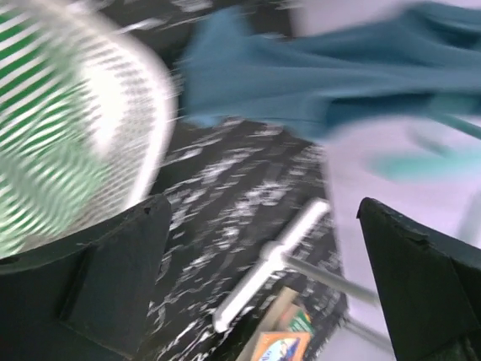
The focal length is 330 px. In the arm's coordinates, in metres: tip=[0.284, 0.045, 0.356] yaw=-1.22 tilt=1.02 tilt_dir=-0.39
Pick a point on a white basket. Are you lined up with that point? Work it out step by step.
White basket: pixel (131, 105)
Where the gripper would land if it went straight down: (49, 138)
Offset right in the image ≈ 0.086 m
Offset up in the image ≈ 0.036 m
Image right, in the arm's axes = (cos(yaw), sin(yaw)) = (cos(-1.22), sin(-1.22)) = (0.344, -0.939)
Image up, in the arm's axes = (-sin(yaw), cos(yaw)) = (0.939, 0.344)
Move = offset right × image right + offset up × image up = 0.086 × (0.344, -0.939) + 0.036 × (0.939, 0.344) = (0.063, -0.068) m
Target = tip + move = (0.284, 0.045) + (0.063, -0.068) = (0.347, -0.023) m
Length of the move = √(0.063² + (-0.068)²) = 0.093 m
Lined up (within 0.02 m)? 0.093 ≥ 0.02, so no
